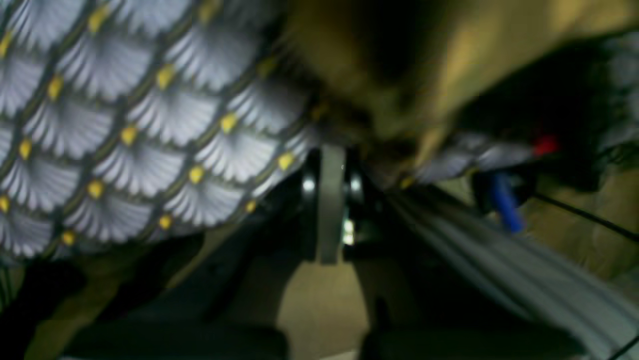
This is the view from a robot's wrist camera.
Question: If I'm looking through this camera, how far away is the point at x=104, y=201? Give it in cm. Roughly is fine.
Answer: 11cm.

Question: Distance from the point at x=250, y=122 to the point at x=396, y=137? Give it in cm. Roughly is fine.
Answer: 6cm.

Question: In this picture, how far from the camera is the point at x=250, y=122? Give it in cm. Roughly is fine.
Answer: 11cm.

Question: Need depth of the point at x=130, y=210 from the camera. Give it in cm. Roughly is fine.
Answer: 12cm.

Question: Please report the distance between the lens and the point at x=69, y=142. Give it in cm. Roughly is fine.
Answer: 10cm.

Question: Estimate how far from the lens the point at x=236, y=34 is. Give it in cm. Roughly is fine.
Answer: 10cm.

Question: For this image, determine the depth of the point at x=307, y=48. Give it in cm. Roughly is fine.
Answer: 11cm.

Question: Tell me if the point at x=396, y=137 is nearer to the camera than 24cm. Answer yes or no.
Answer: Yes.

